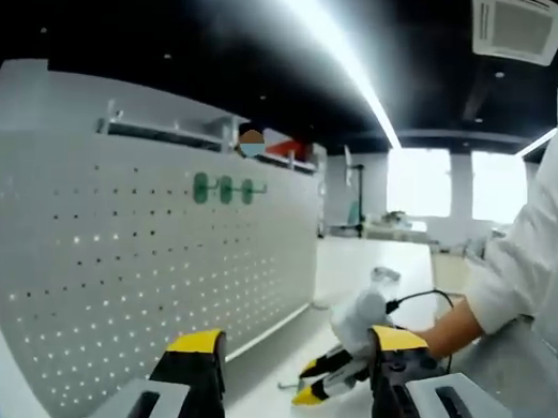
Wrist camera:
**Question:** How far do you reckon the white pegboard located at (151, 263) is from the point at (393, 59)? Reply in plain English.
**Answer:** Best guess: 3174 millimetres.

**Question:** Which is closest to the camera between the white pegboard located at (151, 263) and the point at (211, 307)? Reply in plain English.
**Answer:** I'd say the white pegboard located at (151, 263).

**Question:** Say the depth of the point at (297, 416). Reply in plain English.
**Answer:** Depth: 222 millimetres.

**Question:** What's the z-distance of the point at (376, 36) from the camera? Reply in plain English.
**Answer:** Depth: 1833 millimetres.

